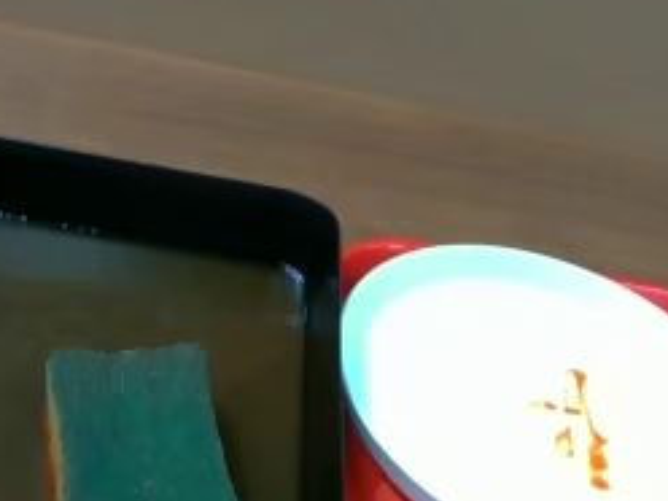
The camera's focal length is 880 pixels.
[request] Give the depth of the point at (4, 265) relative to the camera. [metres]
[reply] 0.373
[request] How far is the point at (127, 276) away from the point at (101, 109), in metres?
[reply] 0.165
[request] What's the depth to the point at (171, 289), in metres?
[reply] 0.383
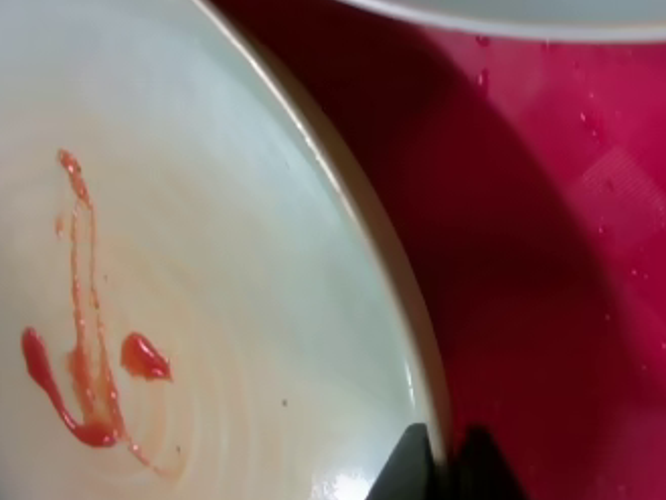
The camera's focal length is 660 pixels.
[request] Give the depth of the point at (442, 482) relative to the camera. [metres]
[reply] 0.083
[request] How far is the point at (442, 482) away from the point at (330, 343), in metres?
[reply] 0.033
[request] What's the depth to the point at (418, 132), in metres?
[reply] 0.100
